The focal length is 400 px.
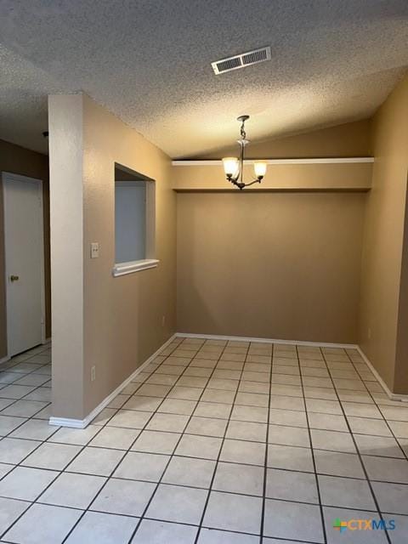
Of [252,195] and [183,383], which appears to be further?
[252,195]

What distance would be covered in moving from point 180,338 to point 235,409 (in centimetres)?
225

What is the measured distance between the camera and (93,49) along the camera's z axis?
7.32ft

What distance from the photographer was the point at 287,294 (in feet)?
16.9

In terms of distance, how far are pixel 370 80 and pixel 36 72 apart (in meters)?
2.70

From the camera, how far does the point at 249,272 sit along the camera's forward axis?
5223mm

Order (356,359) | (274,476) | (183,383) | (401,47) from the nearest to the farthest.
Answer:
(274,476)
(401,47)
(183,383)
(356,359)

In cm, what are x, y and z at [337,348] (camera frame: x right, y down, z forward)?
(168, 97, 503)

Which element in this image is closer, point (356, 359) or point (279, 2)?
point (279, 2)

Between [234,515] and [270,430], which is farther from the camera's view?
[270,430]

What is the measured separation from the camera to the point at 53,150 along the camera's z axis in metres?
2.74

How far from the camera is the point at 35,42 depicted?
6.87 feet

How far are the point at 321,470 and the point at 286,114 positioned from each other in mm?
3175

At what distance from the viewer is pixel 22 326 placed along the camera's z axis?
450 centimetres

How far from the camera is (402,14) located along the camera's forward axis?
2.34 m

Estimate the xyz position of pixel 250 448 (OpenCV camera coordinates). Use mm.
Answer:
(305, 1160, 2625)

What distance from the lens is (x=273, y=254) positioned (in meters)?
5.14

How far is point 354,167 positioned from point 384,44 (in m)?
1.95

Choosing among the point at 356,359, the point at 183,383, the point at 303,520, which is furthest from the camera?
the point at 356,359

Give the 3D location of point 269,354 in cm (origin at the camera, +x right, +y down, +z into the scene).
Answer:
(79, 98, 478)

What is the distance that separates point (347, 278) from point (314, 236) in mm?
663

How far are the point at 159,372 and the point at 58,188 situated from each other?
2.12 m

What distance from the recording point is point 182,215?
533 cm
